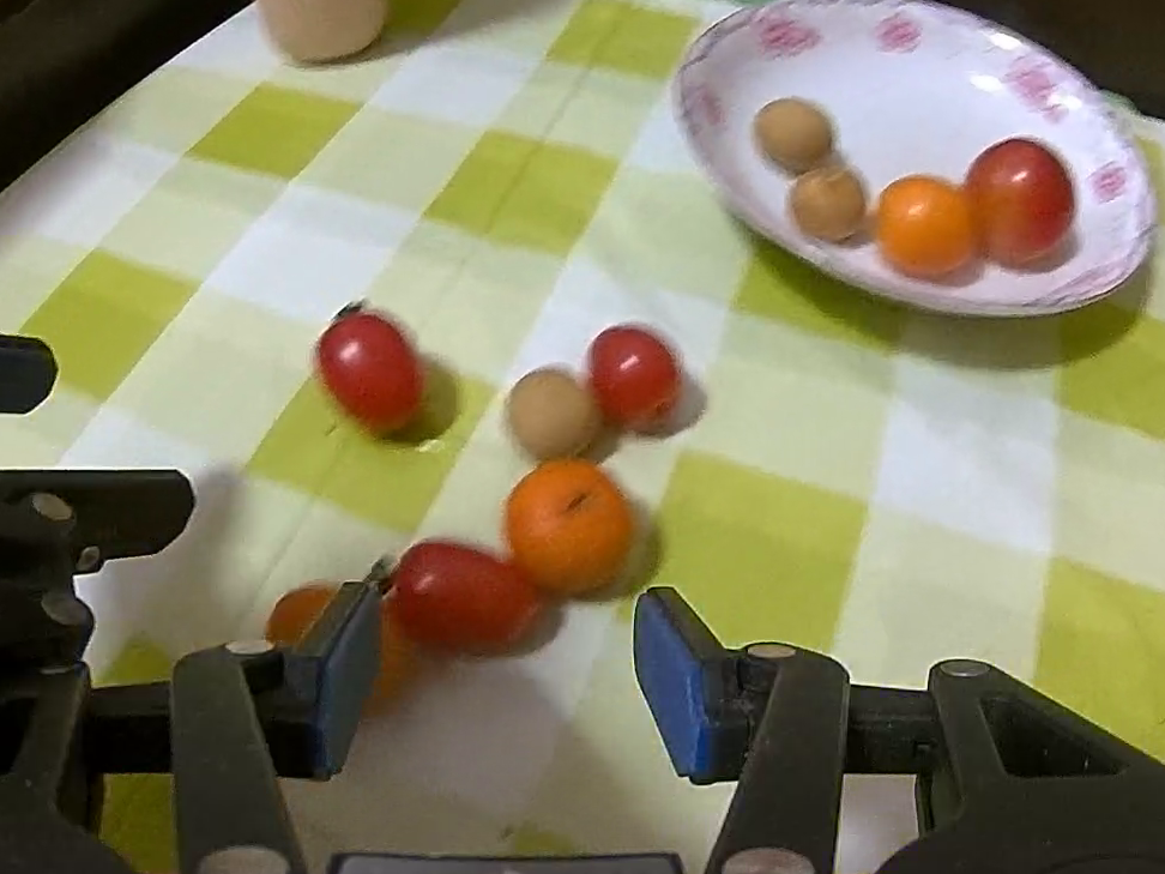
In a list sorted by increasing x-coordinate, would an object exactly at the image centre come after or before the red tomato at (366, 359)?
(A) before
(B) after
B

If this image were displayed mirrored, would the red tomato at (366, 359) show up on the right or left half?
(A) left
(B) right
B

